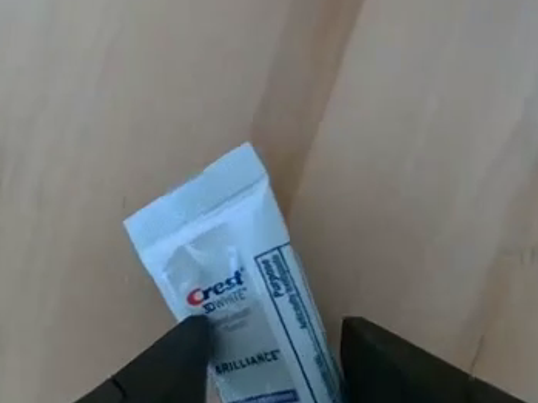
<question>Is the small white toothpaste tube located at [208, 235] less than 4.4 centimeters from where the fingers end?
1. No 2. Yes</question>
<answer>2. Yes</answer>
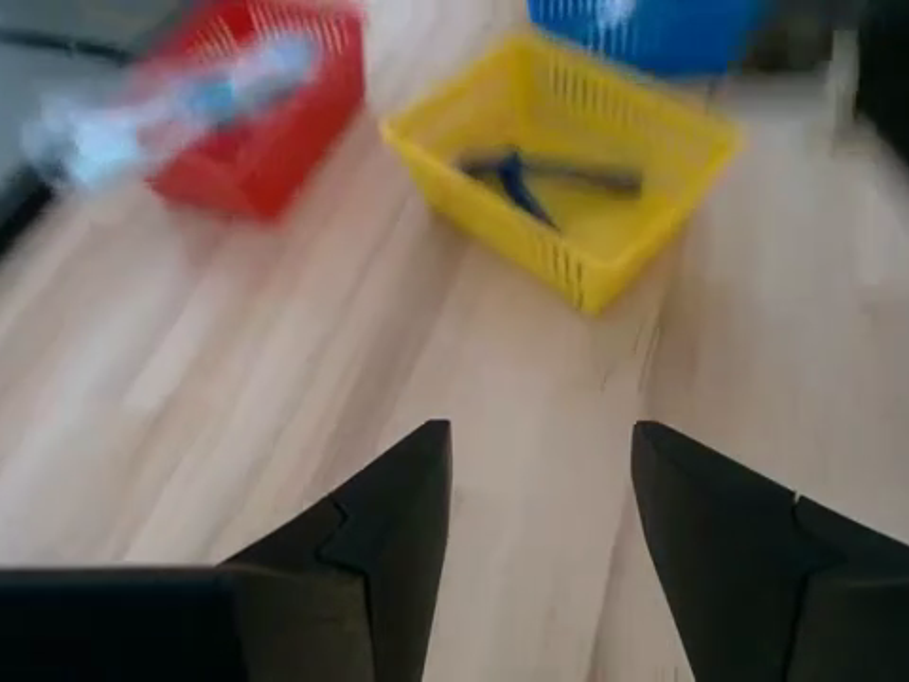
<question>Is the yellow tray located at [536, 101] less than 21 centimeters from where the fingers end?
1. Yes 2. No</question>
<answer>2. No</answer>
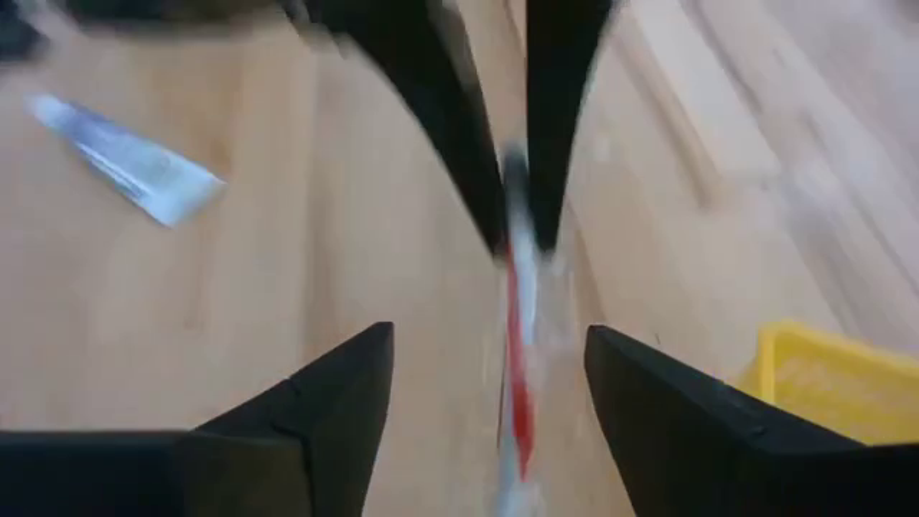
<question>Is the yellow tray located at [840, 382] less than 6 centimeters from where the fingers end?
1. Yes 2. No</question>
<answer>2. No</answer>
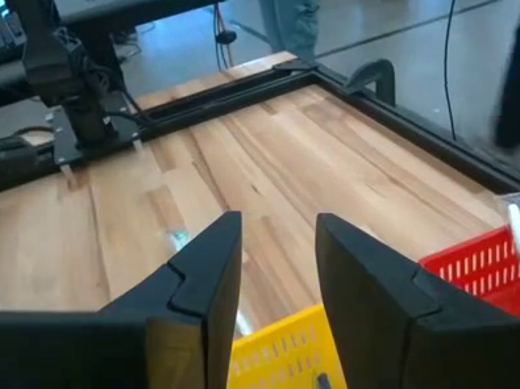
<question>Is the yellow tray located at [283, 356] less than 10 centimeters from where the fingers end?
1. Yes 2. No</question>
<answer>2. No</answer>
